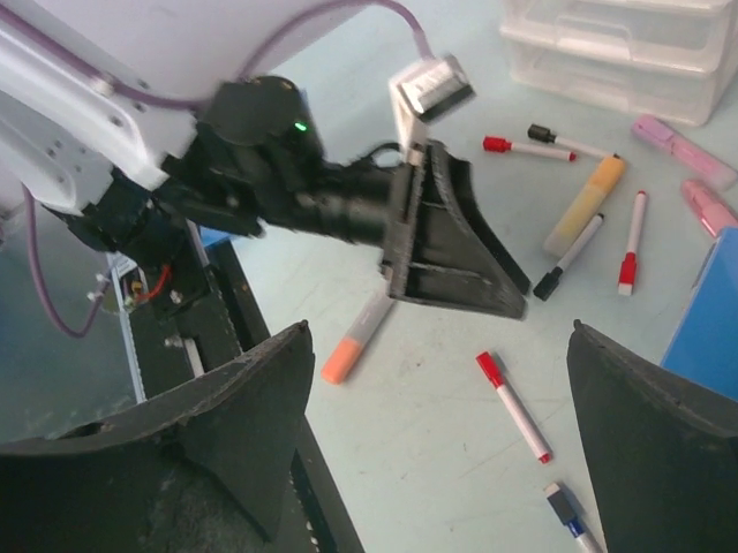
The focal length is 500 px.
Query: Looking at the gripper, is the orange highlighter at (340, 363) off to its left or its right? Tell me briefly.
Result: Should be left.
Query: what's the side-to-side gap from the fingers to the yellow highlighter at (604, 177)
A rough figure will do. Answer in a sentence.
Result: It's 16 centimeters right.
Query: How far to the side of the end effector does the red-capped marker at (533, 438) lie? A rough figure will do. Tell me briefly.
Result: Approximately 7 centimeters right.
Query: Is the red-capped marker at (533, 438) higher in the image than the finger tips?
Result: No.
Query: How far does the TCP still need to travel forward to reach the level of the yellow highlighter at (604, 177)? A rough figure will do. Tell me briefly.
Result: Estimated 30 centimeters.
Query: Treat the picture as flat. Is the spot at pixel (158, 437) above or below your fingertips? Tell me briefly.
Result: In the picture, the spot at pixel (158, 437) is below the fingertips.
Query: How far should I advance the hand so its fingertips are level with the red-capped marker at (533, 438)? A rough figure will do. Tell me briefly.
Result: Around 7 centimeters to go.
